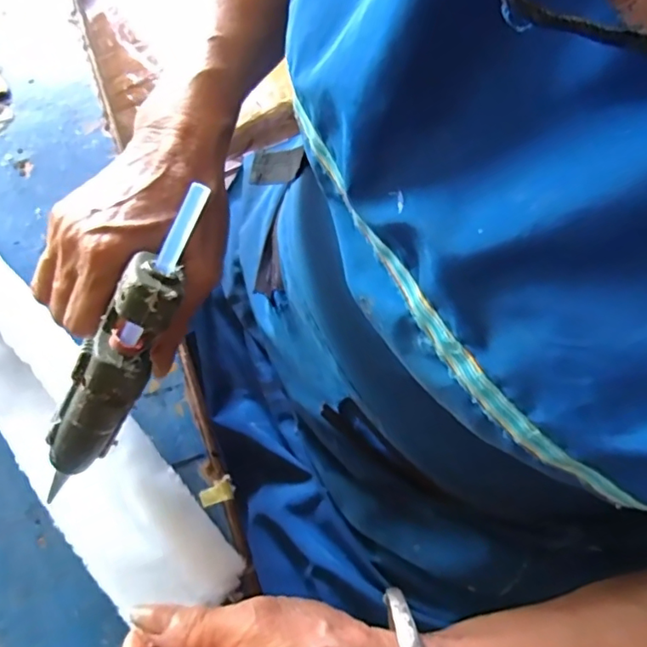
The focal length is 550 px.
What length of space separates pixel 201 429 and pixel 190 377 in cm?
3.2

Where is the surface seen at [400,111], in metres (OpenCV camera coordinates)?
(0.025, -0.069, 0.178)

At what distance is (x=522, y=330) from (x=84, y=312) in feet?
0.611

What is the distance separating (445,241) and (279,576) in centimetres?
30.3

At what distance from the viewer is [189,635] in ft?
0.740

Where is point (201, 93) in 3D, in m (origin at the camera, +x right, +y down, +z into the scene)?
(-0.061, -0.114, 0.267)

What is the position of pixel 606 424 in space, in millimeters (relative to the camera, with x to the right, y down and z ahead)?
(85, 30, 169)

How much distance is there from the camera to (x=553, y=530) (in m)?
0.324

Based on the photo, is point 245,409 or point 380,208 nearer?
point 380,208

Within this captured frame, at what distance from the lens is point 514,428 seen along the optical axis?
19.6cm

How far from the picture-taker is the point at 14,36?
454 mm

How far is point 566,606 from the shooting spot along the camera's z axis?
0.269 m

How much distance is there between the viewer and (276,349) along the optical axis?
0.361 metres

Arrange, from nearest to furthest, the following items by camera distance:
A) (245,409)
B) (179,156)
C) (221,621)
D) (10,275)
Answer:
(221,621) → (179,156) → (10,275) → (245,409)

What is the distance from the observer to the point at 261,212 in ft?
1.377

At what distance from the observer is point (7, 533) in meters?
0.286

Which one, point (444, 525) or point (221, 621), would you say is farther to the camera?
point (444, 525)

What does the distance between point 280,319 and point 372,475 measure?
11.9cm

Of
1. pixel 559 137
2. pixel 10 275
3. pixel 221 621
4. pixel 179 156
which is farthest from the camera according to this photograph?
pixel 10 275

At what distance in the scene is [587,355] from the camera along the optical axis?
0.550 feet

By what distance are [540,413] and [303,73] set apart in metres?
0.157

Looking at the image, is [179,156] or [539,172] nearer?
[539,172]
